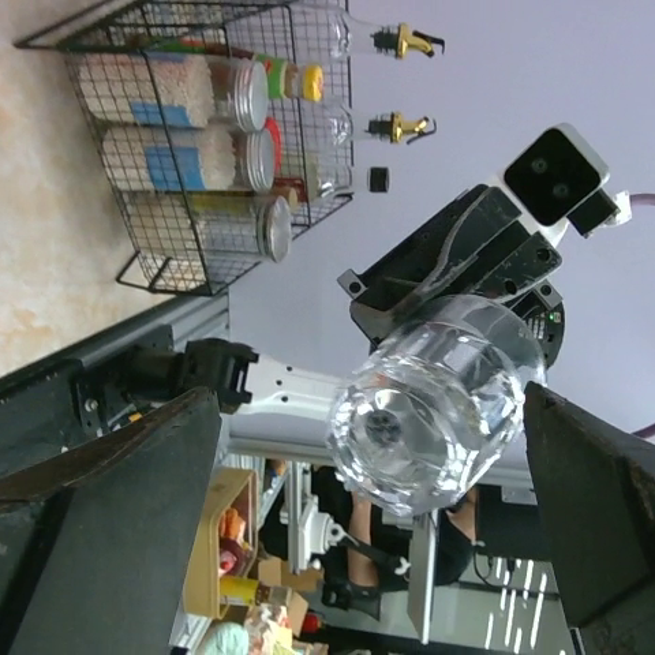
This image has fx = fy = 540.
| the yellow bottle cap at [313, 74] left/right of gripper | left |
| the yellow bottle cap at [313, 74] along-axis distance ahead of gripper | 16.9 inches |
